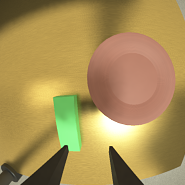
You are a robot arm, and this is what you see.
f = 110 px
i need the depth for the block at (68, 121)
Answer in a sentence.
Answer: The distance between the lens and the block at (68, 121) is 18.2 cm.
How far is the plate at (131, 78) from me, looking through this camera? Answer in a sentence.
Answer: The camera sees the plate at (131, 78) at a depth of 18.8 cm.
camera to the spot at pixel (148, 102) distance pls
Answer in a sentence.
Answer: The camera sees the spot at pixel (148, 102) at a depth of 18.8 cm.
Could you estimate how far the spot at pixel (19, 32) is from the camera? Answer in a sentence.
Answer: Measured from the camera, the spot at pixel (19, 32) is 19.9 cm away.
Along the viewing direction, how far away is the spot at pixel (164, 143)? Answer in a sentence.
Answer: The depth of the spot at pixel (164, 143) is 19.8 cm.
